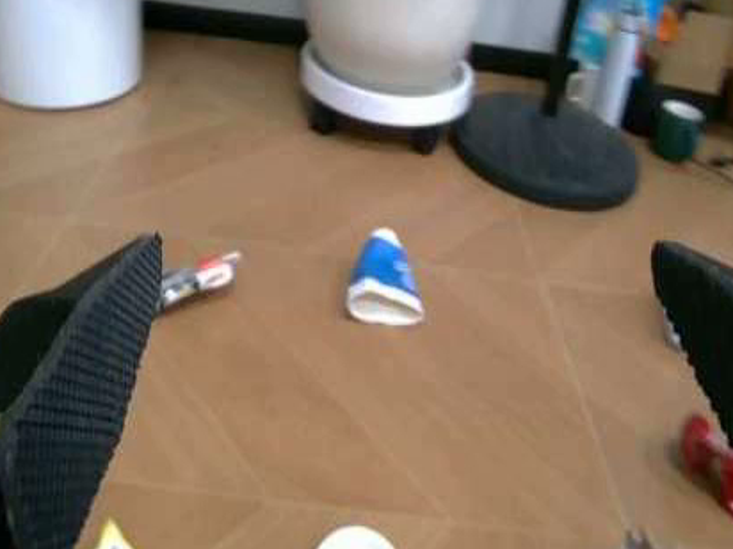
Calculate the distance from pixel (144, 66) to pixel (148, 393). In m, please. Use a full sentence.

Between pixel (144, 66) and pixel (148, 393), the distance is 0.932 meters.

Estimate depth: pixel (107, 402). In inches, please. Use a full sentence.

Pixel (107, 402) appears at a camera distance of 3.5 inches.

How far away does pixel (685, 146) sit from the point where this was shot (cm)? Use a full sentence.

Pixel (685, 146) sits 134.5 centimeters from the camera.

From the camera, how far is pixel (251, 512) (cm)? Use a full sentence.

The camera sees pixel (251, 512) at a depth of 61.9 centimeters.

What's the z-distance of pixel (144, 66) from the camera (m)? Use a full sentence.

The camera sees pixel (144, 66) at a depth of 1.427 meters.

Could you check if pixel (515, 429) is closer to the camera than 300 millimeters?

No

